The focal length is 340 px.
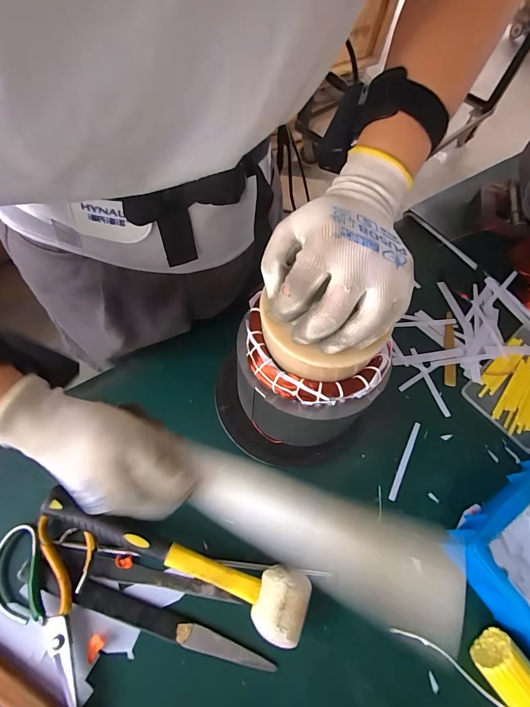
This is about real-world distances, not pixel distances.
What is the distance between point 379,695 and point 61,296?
0.543 meters

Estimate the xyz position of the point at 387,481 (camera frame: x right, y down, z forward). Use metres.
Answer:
(0.154, 0.162, 0.432)

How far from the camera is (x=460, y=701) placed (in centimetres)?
33.7

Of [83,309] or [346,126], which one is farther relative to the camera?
[83,309]

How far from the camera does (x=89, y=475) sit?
0.746 feet

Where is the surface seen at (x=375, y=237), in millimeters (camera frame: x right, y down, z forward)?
(75, -79, 231)

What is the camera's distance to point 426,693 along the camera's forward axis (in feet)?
1.113

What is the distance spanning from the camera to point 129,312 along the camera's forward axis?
0.395 metres

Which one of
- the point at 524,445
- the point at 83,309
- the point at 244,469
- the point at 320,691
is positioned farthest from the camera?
the point at 524,445

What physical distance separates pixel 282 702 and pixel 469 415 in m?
0.395

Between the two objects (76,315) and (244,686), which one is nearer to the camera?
(244,686)

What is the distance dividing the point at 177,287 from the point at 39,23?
261 millimetres

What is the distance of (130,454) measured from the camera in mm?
231

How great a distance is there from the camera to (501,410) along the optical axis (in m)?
0.486

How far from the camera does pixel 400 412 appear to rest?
1.560 ft

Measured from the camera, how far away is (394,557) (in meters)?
0.225

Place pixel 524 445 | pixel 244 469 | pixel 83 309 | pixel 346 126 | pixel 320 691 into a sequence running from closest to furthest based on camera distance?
pixel 244 469
pixel 346 126
pixel 320 691
pixel 83 309
pixel 524 445

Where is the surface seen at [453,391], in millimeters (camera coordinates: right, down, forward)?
(274, 55, 494)

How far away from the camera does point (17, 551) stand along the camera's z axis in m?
0.362

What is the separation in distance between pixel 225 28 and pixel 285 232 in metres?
0.116

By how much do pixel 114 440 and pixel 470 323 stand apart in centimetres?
54.8

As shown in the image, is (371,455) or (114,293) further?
(371,455)

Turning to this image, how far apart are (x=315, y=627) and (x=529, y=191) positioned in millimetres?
715
